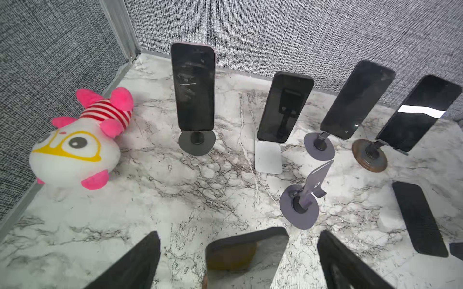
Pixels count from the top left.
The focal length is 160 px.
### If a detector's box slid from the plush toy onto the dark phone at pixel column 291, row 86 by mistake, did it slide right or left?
Right

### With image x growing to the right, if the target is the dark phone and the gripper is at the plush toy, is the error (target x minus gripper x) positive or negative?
Positive

